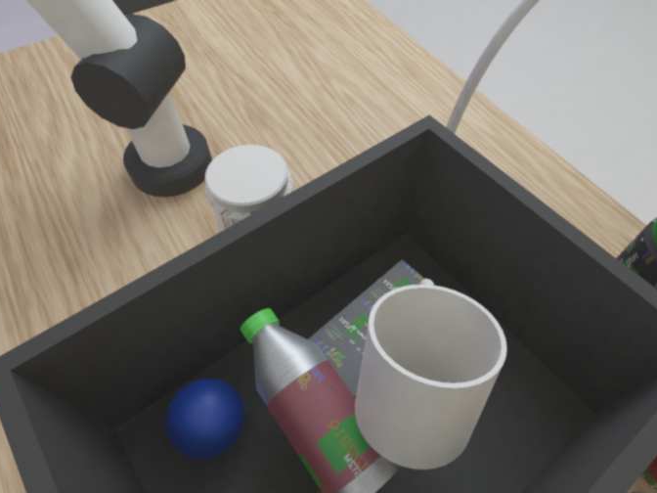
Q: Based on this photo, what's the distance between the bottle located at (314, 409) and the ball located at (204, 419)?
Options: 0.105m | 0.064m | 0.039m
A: 0.105m
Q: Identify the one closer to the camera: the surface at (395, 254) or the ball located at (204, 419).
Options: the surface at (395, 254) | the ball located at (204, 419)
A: the ball located at (204, 419)
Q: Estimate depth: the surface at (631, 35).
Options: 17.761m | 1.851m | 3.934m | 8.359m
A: 1.851m
